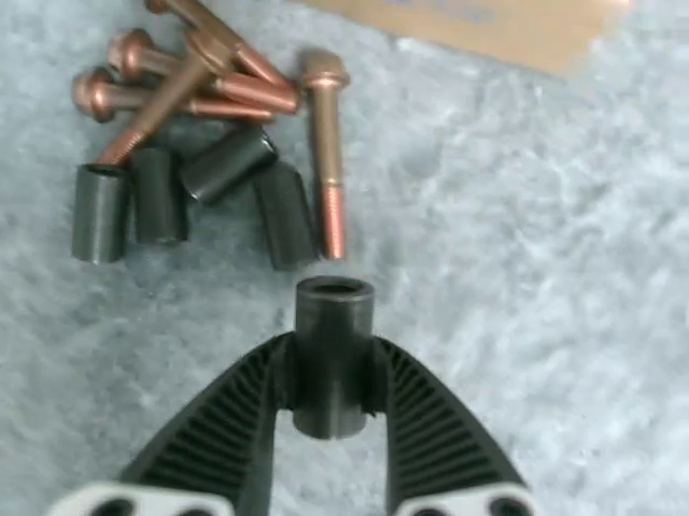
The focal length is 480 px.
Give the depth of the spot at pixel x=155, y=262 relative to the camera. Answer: ~0.190 meters
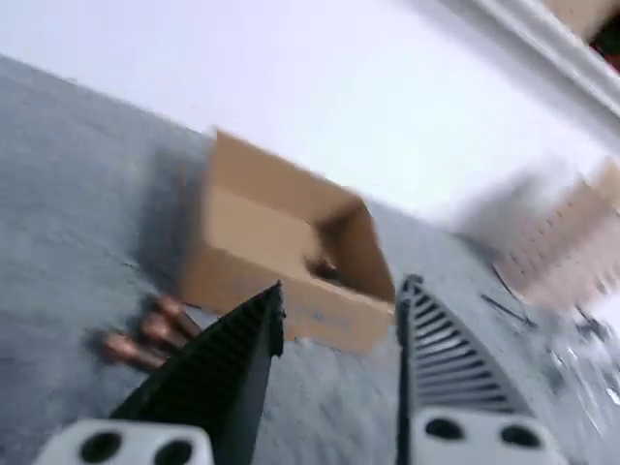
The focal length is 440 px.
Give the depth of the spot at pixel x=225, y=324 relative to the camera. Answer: ~0.112 meters
